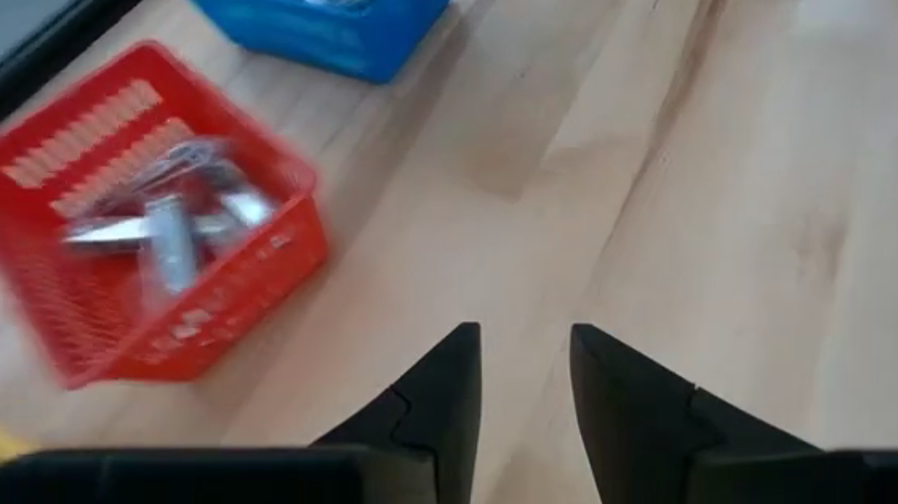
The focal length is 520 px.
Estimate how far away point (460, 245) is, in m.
0.25
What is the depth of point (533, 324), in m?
0.22
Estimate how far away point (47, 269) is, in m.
0.23
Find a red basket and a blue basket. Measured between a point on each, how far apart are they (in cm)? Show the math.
Red basket: pixel (144, 103), depth: about 27.1 cm
Blue basket: pixel (357, 42), depth: about 27.0 cm
Offset across the image: about 11.7 cm
Depth offset = 27.1 - 27.0 = 0.1 cm
Total distance = sqrt(offset across the image^2 + depth offset^2) = sqrt(11.7^2 + 0.1^2) = 11.7 cm
